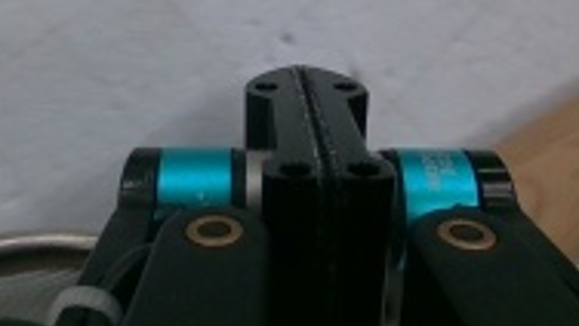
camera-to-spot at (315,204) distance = 6.9 centimetres.
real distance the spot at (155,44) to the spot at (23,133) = 2.7 centimetres.
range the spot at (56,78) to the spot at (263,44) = 3.7 centimetres.
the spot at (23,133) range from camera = 9.9 centimetres.
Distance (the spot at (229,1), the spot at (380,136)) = 3.7 centimetres.
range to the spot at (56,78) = 10.3 centimetres.
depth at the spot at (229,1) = 12.0 centimetres.
